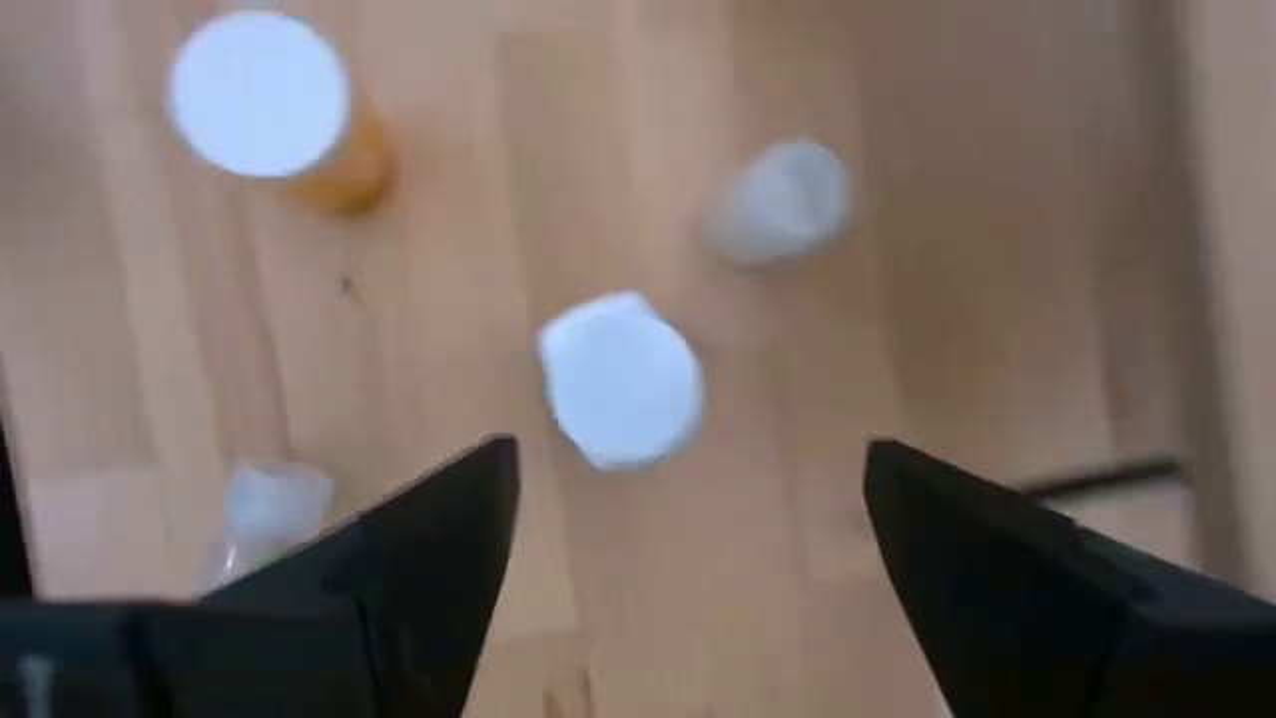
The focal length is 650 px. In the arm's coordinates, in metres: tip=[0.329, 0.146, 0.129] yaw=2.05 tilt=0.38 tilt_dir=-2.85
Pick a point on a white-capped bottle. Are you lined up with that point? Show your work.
White-capped bottle: at (621, 379)
Where the gripper would land: (660, 432)
Gap right in the picture ≈ -0.010 m
Gap up in the picture ≈ 0.013 m
Picture right, in the arm's axes = (cos(yaw), sin(yaw)) = (cos(2.05), sin(2.05)) = (-0.461, 0.887)
Picture up, in the arm's axes = (-sin(yaw), cos(yaw)) = (-0.887, -0.461)
Move = gap right * picture right + gap up * picture up = -0.010 * (-0.461, 0.887) + 0.013 * (-0.887, -0.461) = (-0.007, -0.015) m
Goal = tip + move = (0.329, 0.146) + (-0.007, -0.015) = (0.322, 0.131) m
Distance to move = sqrt((-0.007)^2 + (-0.015)^2) = 0.017 m
Lined up (within 0.02 m)? 0.017 < 0.02, so yes
